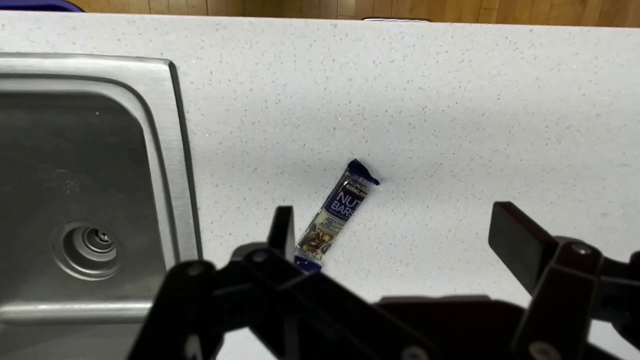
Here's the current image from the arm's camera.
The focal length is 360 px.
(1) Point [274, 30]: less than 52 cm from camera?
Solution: yes
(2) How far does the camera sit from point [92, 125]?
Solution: Point [92, 125] sits about 52.8 cm away.
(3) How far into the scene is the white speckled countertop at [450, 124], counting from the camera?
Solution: It's 42.7 cm away.
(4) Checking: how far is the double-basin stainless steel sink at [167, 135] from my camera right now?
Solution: 41.0 cm, roughly.
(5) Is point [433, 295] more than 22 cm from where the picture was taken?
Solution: yes
